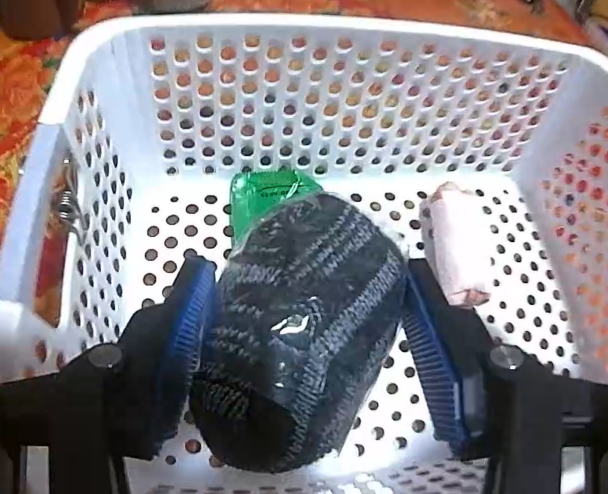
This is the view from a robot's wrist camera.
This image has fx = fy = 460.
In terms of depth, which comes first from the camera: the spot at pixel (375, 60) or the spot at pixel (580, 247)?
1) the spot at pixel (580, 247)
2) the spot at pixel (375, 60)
2
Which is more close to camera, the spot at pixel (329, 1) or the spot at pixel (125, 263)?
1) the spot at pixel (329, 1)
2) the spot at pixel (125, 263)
2
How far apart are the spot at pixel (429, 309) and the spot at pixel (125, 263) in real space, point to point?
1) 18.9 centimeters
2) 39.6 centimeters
1
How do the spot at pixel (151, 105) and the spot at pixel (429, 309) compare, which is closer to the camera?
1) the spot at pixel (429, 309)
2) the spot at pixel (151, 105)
1
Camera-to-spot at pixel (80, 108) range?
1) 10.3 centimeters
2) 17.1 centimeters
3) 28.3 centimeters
2
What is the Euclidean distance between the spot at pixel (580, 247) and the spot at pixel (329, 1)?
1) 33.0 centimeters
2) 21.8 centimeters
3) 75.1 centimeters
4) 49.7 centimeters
1
